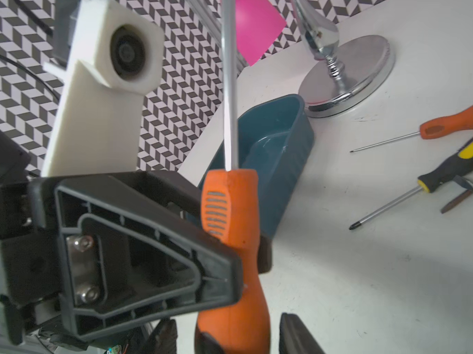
To grab the black-handled screwdriver near x=459, y=163, should the gripper head right or left in the camera's view? Answer: right
Which side of the black-handled screwdriver near x=459, y=163 is its near side to the gripper, right or left, as the camera sees it? Answer: left
